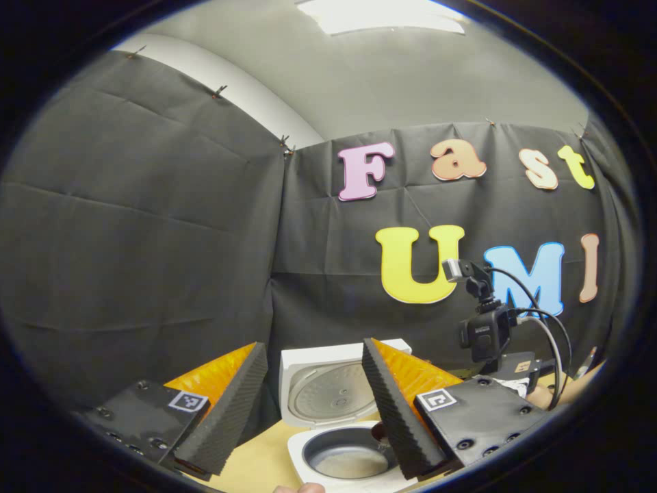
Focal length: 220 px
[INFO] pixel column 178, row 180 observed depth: 61.9 centimeters.
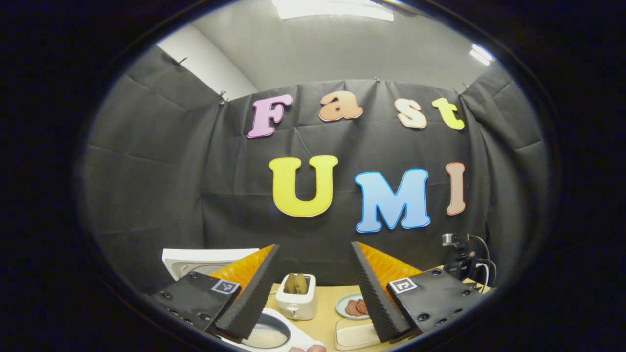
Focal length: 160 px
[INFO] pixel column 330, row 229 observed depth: 70.7 centimeters.
